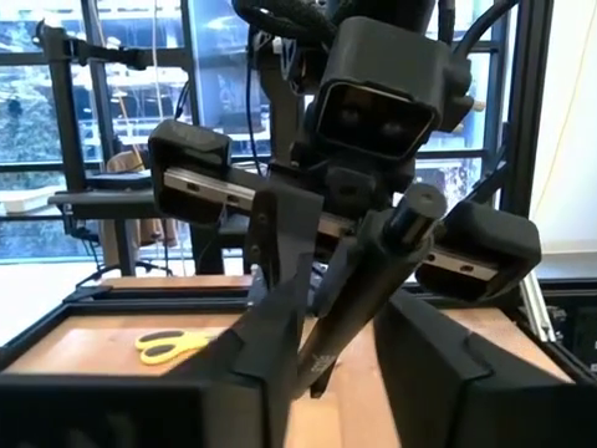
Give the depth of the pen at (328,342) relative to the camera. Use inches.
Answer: The camera is 4.6 inches from the pen at (328,342).
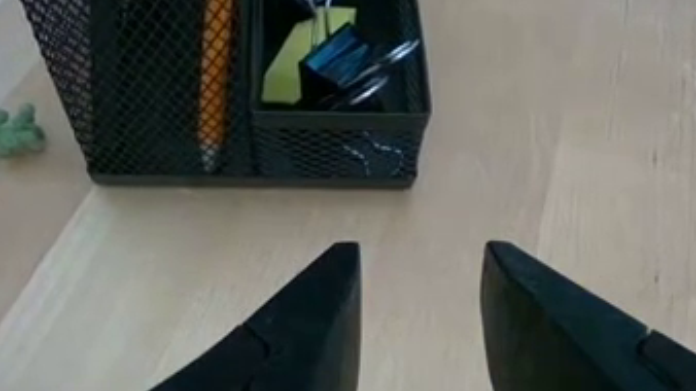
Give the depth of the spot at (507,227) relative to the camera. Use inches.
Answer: The camera is 8.4 inches from the spot at (507,227).
